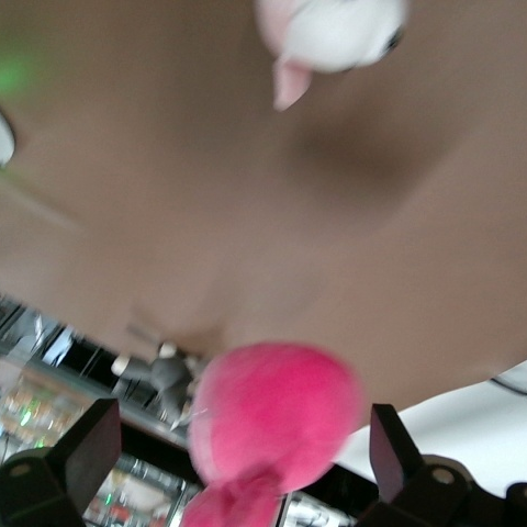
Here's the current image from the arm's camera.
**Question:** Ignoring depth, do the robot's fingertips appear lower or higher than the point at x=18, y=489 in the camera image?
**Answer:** Higher

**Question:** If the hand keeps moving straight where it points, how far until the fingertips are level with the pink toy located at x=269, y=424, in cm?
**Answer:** 10.9 centimetres

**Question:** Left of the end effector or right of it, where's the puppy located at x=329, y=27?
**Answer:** Right

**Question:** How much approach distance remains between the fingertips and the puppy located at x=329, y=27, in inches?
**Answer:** 7.9 inches

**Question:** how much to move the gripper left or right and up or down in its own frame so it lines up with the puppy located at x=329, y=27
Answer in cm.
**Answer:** Right: 5.7 centimetres, up: 24.1 centimetres

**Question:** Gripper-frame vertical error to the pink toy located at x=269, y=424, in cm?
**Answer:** Down: 4.9 centimetres

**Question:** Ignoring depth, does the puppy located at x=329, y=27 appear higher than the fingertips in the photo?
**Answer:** Yes

